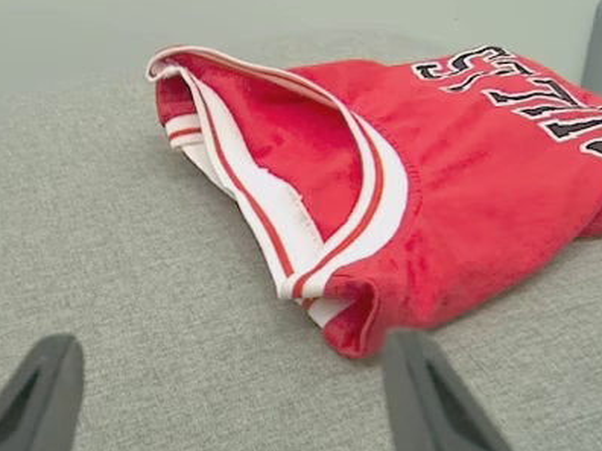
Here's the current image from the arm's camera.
[INFO] depth reading for the point at (90, 202): 33 cm
[INFO] range to the point at (321, 170): 31 cm
[INFO] the point at (35, 5) z distance from camera: 74 cm
[INFO] viewer distance to the point at (60, 213): 32 cm
[INFO] depth difference (the point at (158, 70) farther than the point at (397, 192)): 5 cm
